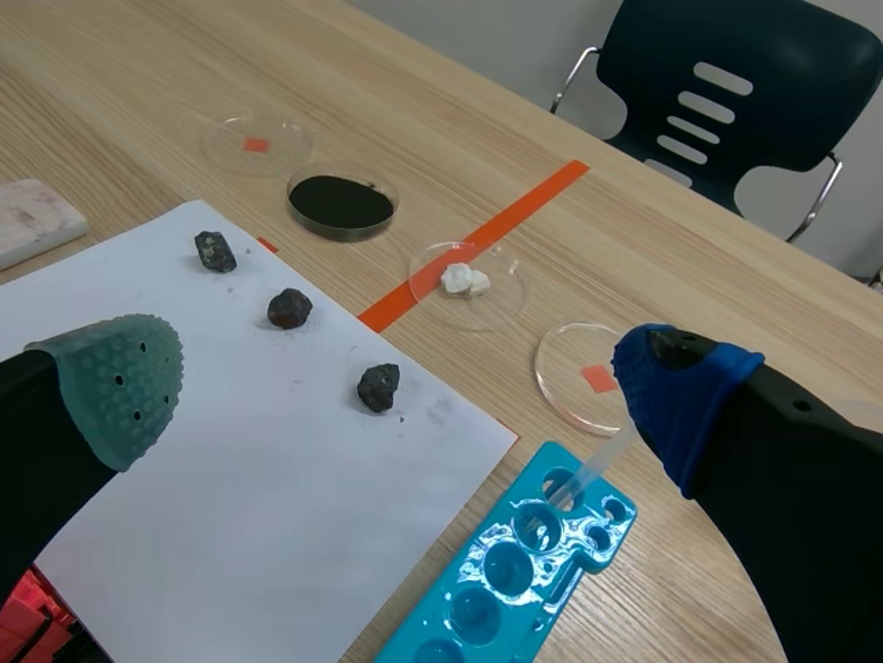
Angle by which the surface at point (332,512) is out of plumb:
89 deg
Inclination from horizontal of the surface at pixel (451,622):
2 deg
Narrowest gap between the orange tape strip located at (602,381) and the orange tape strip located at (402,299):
12.2 cm
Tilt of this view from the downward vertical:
41 deg
